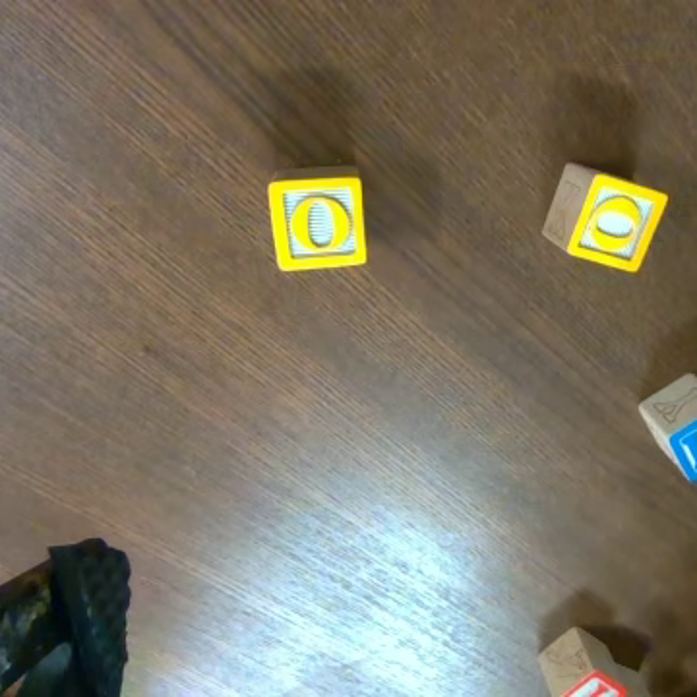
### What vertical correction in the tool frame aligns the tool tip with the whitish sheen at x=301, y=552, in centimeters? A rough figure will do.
Go 15cm down.

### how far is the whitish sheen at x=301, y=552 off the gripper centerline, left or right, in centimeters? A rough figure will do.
Close to 6cm to the left.

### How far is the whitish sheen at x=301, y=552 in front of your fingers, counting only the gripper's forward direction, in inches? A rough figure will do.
6in ahead.

